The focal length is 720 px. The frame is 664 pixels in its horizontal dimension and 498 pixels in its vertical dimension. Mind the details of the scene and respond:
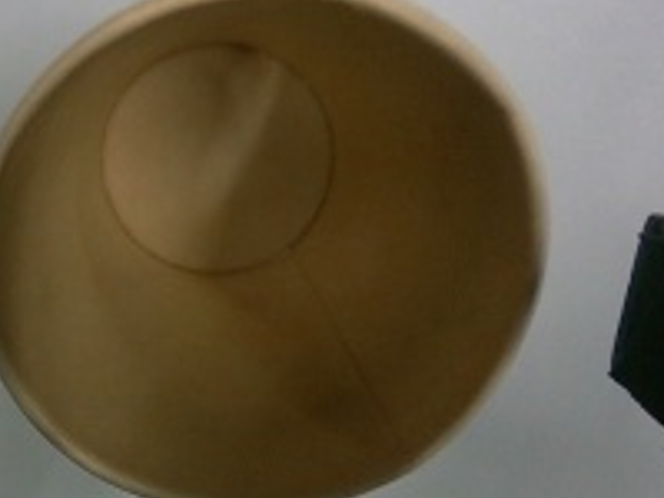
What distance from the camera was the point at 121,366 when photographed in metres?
0.12

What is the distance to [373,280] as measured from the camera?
137 millimetres

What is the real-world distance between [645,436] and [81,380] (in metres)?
0.17

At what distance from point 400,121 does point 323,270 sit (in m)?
0.04

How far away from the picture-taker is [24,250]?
0.337ft

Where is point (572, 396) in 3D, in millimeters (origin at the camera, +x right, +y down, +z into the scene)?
(63, 40, 213)

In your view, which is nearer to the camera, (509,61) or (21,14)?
(21,14)

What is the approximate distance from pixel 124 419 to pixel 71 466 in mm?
92

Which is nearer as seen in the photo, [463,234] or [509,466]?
[463,234]

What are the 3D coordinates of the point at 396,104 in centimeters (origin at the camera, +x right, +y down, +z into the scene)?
(1.0, -2.4, 12.3)

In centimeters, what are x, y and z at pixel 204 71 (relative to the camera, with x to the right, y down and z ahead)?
(-2.9, -4.0, 15.8)

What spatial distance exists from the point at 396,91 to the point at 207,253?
0.229 ft

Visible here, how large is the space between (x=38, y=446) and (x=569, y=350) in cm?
14.3

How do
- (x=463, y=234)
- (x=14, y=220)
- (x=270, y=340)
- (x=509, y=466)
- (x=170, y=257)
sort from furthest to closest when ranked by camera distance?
1. (x=509, y=466)
2. (x=170, y=257)
3. (x=270, y=340)
4. (x=463, y=234)
5. (x=14, y=220)

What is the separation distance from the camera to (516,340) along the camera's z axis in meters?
0.10

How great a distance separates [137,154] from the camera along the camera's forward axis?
0.527ft

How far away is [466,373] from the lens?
0.11 metres

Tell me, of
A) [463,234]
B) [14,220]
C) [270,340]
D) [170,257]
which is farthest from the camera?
[170,257]

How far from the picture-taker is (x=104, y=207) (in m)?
0.16

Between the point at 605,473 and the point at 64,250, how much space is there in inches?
6.68

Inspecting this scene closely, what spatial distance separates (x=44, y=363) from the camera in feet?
0.33

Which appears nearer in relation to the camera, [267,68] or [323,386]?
[323,386]

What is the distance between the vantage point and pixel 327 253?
15.6 centimetres
